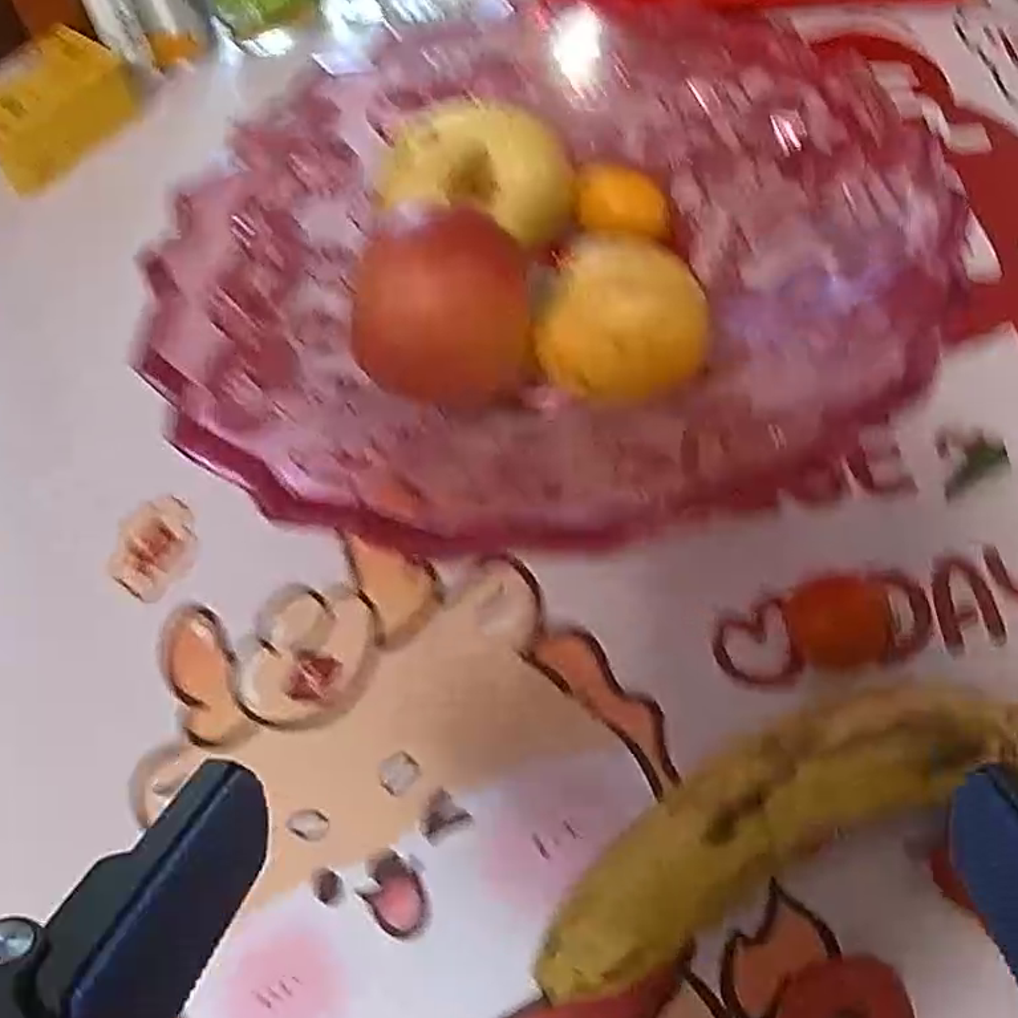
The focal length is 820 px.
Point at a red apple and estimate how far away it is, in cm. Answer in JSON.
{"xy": [442, 311], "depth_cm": 23.0}
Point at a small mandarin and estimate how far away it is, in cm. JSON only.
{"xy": [621, 201], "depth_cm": 29.2}
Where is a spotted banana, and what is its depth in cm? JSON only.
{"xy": [738, 822], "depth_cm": 18.4}
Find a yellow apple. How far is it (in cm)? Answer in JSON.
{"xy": [473, 165], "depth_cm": 26.6}
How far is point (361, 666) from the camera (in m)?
0.243
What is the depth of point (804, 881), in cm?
20.5
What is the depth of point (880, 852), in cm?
20.7
